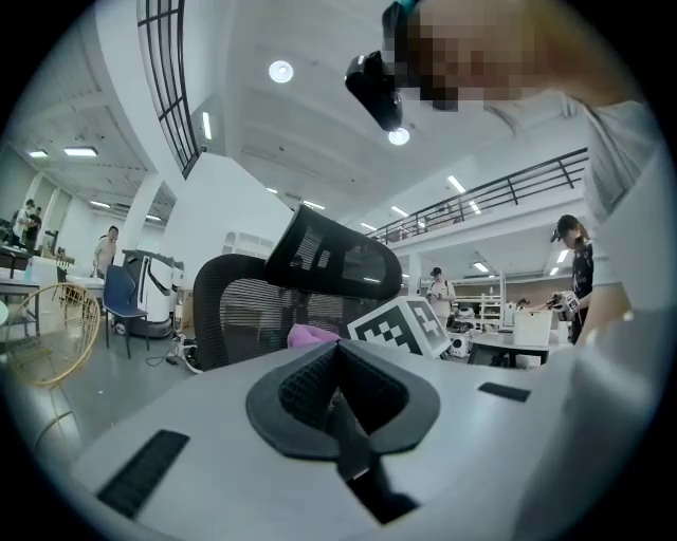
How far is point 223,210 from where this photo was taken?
8.625ft

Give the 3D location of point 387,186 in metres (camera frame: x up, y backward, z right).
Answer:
(3.060, -5.686, 1.997)

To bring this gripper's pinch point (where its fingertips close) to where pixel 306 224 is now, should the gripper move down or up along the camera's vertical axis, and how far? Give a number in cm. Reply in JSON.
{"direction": "up", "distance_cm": 12.3}

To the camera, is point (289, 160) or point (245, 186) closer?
point (245, 186)

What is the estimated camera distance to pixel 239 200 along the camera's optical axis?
2.811 m

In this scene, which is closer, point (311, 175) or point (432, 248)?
point (432, 248)

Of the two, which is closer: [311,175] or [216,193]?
[216,193]

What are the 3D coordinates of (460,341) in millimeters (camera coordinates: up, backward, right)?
(-1432, -2336, 2299)

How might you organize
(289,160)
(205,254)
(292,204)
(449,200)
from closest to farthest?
(205,254)
(449,200)
(289,160)
(292,204)

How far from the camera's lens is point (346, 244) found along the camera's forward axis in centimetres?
33.4

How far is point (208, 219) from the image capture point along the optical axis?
247.7 centimetres

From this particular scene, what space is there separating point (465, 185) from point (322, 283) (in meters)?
6.910

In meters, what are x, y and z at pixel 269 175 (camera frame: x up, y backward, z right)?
(3.920, -6.176, -2.952)

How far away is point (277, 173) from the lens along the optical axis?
607.1 centimetres

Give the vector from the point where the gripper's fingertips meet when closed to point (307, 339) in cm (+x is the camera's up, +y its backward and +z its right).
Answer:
(-4.9, -9.3, -4.8)

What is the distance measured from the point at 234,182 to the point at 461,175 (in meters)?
6.643

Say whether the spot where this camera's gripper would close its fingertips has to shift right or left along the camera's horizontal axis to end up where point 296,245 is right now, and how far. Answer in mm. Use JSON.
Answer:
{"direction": "left", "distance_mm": 75}

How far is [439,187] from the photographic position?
4.959 metres

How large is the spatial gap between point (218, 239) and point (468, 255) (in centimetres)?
559.3

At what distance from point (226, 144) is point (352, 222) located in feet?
20.216

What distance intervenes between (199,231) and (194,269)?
70.8cm

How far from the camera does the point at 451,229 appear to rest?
2.922m

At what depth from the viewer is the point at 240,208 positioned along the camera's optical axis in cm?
280.2

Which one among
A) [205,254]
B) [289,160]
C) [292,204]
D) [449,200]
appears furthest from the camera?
[292,204]

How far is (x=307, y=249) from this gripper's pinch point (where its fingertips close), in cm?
19.7

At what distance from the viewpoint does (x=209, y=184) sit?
253.9cm

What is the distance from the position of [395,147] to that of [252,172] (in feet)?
19.247
